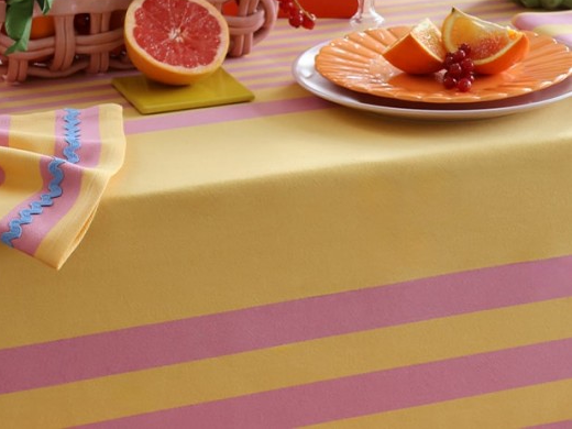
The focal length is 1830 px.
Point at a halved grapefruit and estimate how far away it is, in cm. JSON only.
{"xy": [175, 36], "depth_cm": 173.1}
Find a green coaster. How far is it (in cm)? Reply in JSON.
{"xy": [182, 94], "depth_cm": 171.3}
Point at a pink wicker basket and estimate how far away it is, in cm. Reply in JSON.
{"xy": [101, 28], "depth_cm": 174.9}
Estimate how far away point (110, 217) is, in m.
1.52
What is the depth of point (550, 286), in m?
1.64
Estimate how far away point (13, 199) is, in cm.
151.5
